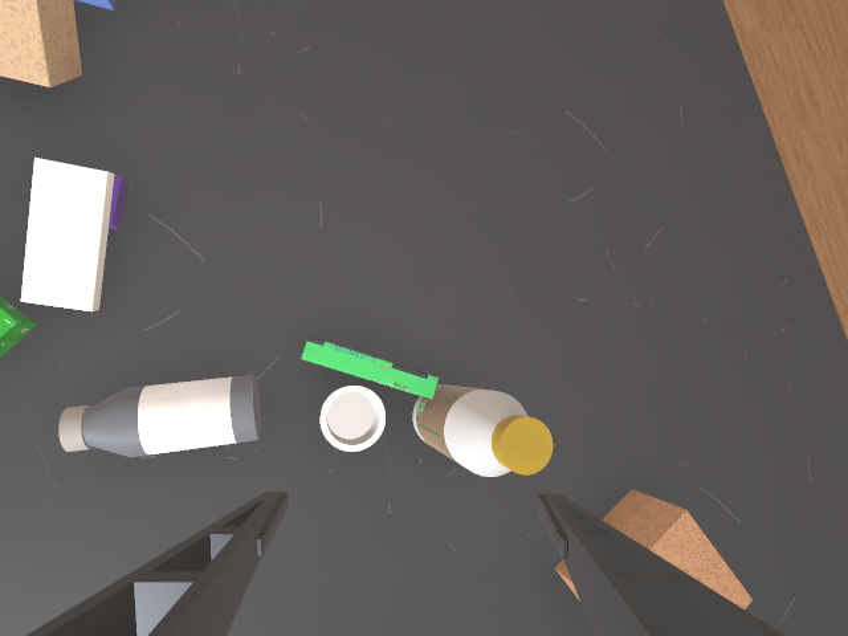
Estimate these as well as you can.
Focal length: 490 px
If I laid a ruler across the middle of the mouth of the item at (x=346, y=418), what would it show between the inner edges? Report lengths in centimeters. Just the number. 4.0
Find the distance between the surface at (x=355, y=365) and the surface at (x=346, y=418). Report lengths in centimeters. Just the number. 7.3
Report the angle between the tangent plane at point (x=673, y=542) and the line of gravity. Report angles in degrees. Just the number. 90
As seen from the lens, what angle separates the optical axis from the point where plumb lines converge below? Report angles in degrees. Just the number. 14
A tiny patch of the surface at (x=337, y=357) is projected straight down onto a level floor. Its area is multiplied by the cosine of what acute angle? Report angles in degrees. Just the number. 0
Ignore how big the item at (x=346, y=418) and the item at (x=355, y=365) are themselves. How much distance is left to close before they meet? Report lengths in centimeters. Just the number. 0.6
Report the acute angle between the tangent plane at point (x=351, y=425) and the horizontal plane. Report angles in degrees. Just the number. 0
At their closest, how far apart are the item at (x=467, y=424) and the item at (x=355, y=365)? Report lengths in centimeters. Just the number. 0.4
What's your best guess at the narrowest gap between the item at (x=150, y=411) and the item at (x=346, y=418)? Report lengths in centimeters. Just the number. 4.4
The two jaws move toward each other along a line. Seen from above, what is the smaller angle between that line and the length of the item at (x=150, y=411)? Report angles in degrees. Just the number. 7
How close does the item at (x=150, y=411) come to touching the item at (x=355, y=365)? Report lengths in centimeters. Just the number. 3.6
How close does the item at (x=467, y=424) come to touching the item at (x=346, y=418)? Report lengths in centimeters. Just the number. 2.7
